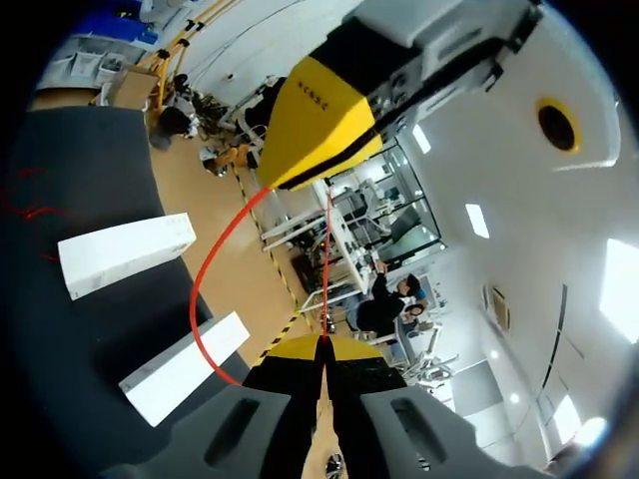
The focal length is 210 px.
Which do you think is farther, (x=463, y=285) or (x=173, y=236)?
(x=463, y=285)

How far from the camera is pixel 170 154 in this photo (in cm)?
126.3

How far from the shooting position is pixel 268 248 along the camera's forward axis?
201.4 cm

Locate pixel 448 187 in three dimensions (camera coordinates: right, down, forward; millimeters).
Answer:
(2538, -1175, 3673)

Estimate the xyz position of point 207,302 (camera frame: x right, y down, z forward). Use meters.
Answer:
(-0.779, 0.387, 1.198)

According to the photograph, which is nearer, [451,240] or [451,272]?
[451,272]

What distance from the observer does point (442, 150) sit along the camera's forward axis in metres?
3.102

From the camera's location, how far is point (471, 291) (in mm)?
3987

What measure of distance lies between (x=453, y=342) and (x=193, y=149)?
6.284 meters

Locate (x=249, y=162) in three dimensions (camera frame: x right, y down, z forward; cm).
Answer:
(-92.0, -99.7, 230.1)

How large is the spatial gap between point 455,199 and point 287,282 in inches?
141.47

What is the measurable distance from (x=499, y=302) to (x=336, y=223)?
11.144ft

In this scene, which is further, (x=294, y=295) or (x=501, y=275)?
(x=501, y=275)

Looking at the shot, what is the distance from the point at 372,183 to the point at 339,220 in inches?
48.66

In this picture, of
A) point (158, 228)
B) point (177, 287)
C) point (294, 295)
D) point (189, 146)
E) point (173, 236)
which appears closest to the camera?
point (158, 228)

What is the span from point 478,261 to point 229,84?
520.1cm

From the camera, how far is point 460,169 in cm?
278.7

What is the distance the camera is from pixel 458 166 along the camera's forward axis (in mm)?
2810

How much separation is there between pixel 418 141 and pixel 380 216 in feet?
8.236

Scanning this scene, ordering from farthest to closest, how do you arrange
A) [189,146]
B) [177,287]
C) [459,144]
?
[459,144] > [189,146] > [177,287]

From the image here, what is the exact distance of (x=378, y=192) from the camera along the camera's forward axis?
2.873 meters

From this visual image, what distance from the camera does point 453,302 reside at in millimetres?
4146

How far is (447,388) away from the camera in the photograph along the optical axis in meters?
4.010
